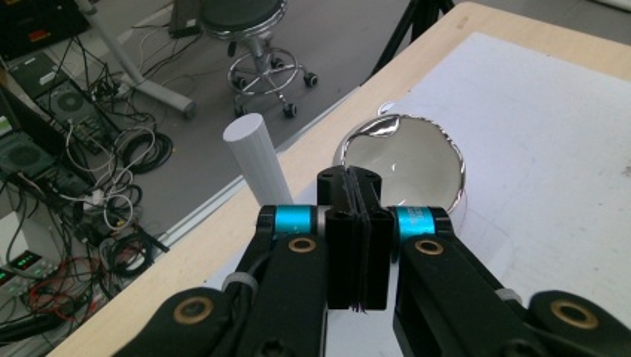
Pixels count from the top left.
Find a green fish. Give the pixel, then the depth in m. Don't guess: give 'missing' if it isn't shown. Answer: missing
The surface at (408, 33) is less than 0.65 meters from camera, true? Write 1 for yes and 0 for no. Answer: 0
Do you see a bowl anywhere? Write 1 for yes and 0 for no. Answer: 1
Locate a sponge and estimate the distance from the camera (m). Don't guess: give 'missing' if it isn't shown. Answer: missing
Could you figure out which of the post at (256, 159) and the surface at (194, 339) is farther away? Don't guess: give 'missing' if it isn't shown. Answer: The post at (256, 159).
